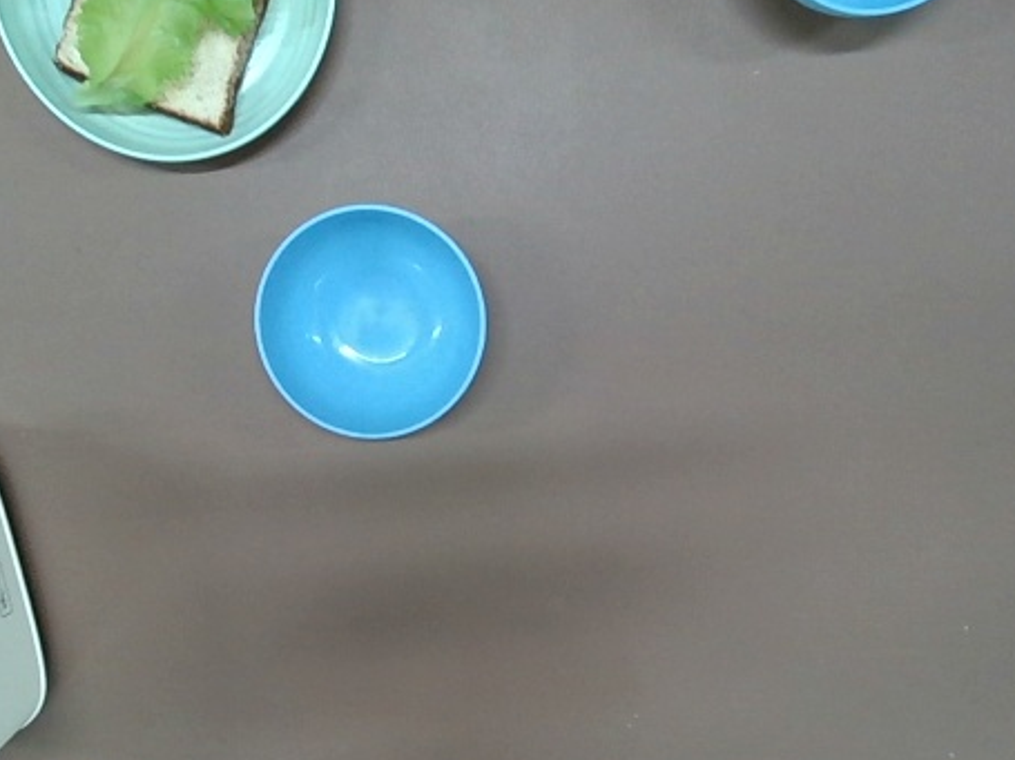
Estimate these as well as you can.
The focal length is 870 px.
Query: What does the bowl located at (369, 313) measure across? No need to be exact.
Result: About 5 inches.
